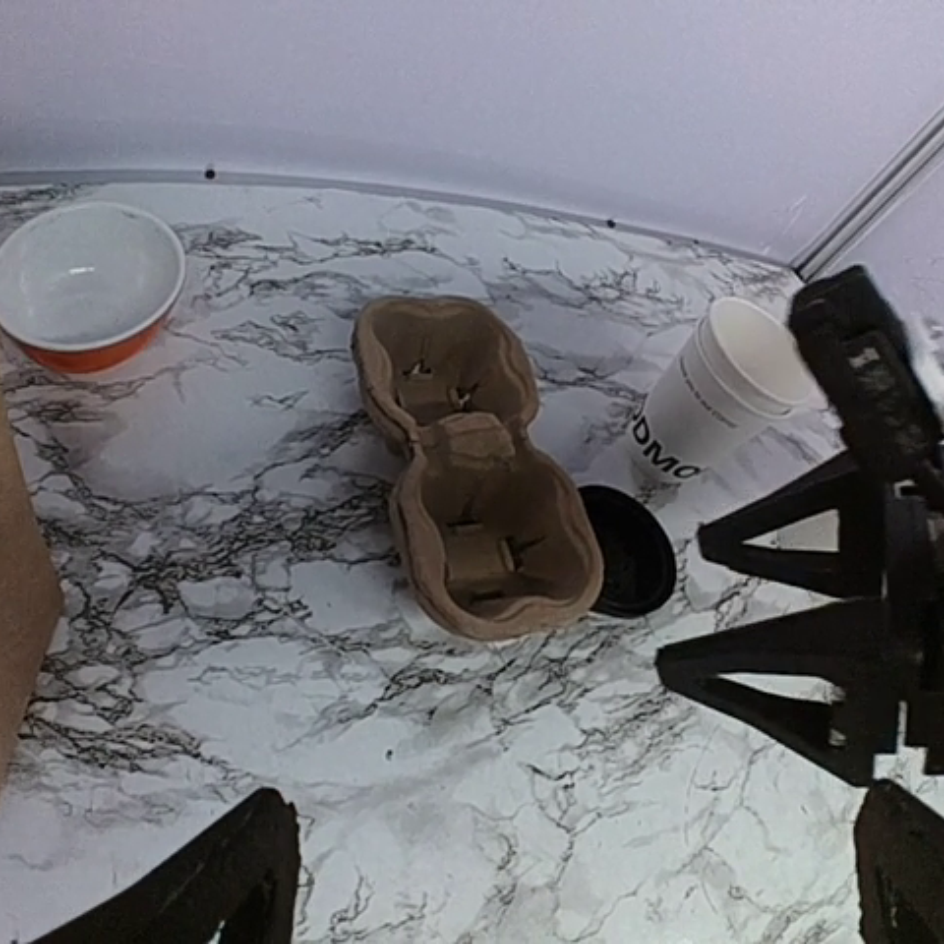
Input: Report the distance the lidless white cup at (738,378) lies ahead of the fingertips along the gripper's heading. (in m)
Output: 0.317 m.
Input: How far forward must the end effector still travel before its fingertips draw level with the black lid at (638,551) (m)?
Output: 0.316 m.
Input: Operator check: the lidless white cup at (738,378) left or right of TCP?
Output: Right.
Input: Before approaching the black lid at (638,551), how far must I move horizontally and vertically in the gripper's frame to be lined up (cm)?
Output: Right: 4.4 cm and down: 13.4 cm.
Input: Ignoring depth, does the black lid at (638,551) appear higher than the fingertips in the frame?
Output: Yes.
